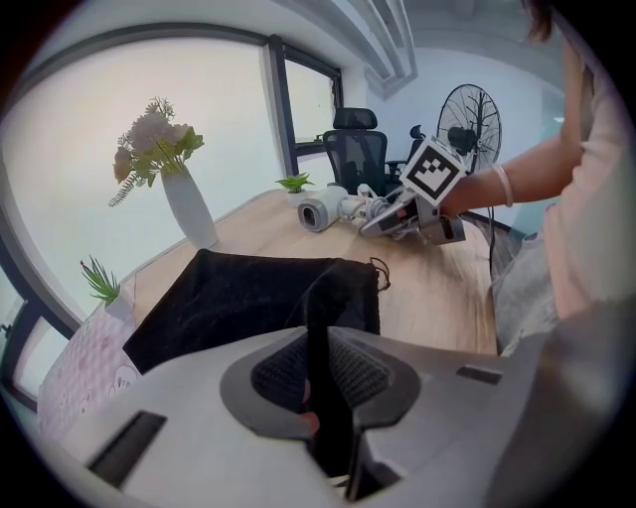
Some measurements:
Query: Judging by depth only, is the black bag at [239, 299] nearer to the viewer than the point at [294, 207]?
Result: Yes.
Query: I'd like the distance from the camera to the point at [330, 258].
Result: Roughly 23.7 centimeters from the viewpoint.
Query: How much further from the lens than the point at [301, 292] is the point at [416, 234]?
Result: Depth difference is 9.7 centimeters.
Query: Farther one, the point at [382, 237] or the point at [342, 134]?
Result: The point at [342, 134] is more distant.
Query: How far is the point at [278, 290] from me, looking through this camera?
Result: Roughly 19.7 centimeters from the viewpoint.
Query: Determine the distance from the point at [382, 237] to the black bag at [239, 299].
Result: Around 27.1 centimeters, point to point.
